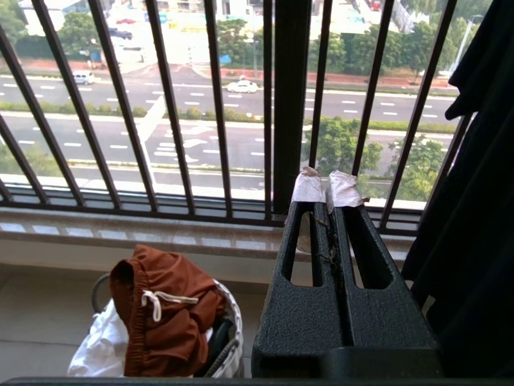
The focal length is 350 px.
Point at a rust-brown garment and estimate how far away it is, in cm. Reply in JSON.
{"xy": [168, 344], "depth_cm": 76.9}
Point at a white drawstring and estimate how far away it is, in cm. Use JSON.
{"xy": [154, 295], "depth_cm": 79.2}
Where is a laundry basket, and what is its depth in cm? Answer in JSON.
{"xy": [225, 369], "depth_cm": 80.0}
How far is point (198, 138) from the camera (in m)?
1.011
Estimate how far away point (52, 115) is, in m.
0.975
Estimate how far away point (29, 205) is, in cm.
117.9
